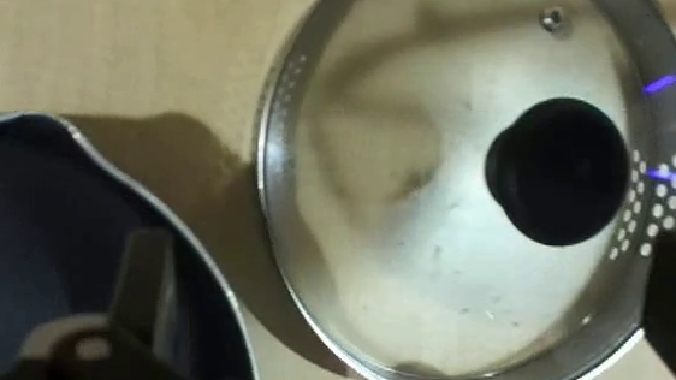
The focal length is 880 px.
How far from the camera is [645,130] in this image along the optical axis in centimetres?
44.2

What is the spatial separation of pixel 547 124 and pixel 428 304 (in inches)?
4.71

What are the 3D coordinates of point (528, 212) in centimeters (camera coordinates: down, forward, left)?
(0.8, 33.5, -7.0)

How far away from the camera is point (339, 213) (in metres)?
0.40

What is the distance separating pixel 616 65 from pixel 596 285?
0.348 ft

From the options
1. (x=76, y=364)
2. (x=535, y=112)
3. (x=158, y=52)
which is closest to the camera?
(x=76, y=364)

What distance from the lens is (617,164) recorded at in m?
0.34

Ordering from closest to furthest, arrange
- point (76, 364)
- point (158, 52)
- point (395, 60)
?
point (76, 364), point (158, 52), point (395, 60)

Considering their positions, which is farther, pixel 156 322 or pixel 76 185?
pixel 76 185

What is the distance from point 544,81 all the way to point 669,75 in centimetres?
5.7

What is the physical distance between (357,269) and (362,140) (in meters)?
0.06

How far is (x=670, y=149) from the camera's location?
437 mm

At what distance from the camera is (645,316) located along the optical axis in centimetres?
16.8

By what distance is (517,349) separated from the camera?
1.416 feet

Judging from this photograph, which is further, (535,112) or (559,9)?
(559,9)

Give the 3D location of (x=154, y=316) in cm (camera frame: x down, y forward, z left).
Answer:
(1.8, 12.5, 2.6)

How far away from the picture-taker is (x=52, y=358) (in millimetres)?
112

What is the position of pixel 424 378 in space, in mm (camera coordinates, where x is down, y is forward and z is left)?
(88, 418, -39)

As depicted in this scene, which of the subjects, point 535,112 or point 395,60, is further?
point 395,60

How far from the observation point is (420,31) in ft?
1.32

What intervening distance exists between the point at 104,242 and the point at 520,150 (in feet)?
0.55

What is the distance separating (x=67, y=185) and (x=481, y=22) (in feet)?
0.66

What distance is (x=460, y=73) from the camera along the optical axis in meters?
0.41
